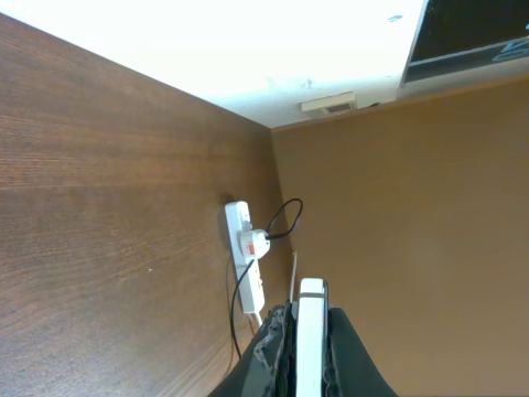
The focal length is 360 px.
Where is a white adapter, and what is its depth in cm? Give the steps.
Position in the image: (249, 242)
Edge pixels: (243, 201), (260, 309)
Apparent size = sqrt((260 - 243)^2 + (309 - 201)^2) = 109 px
Actual size ≈ 20.3 cm
Depth = focal length * actual size / apparent size = 360 * 20.3 / 109 = 67.0 cm
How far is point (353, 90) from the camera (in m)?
0.774
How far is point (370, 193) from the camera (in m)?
0.991
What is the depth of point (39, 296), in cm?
28.3
